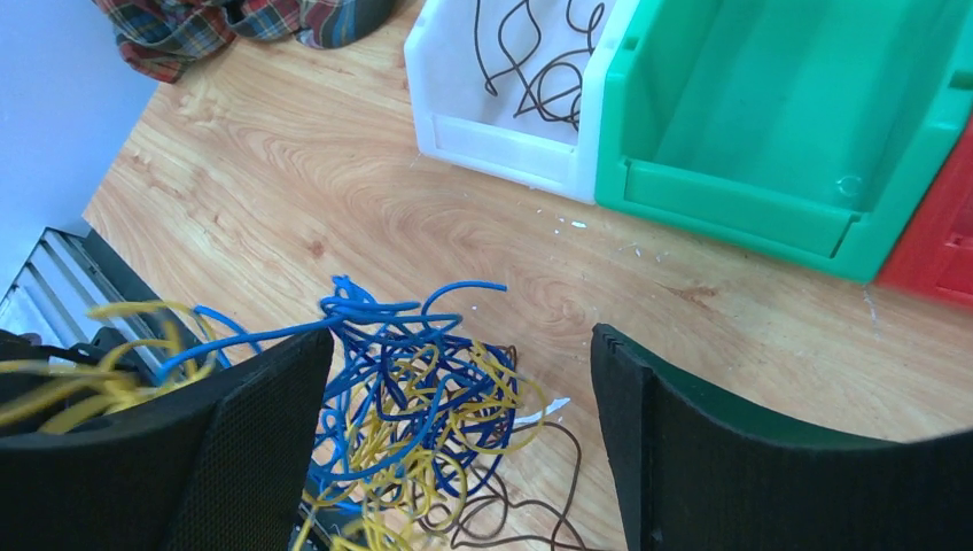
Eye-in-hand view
[request] tcp to the white bin seen at <538, 152> along the approach axis, how far
I need it in centimeters. Use a full sentence.
[reply] For the fingertips to be even with the white bin seen at <538, 152>, the arm must advance 13.4 centimetres.
[request] Is the arm lined up on the white bin seen at <538, 152>, give or take 2 centimetres? (Y/N)
[reply] N
[request] Sideways adjustment for the green bin seen at <785, 114>? I need it in centimeters. Use a full sentence.
[reply] To line the gripper up with the green bin seen at <785, 114>, it needs to move 16.0 centimetres right.
[request] How far should I advance the hand so its fingertips are level with the green bin seen at <785, 114>? I need it in centimeters. Use a full sentence.
[reply] The forward offset of the green bin seen at <785, 114> from the gripper's fingertips along the gripper's pointing direction is 14.2 centimetres.
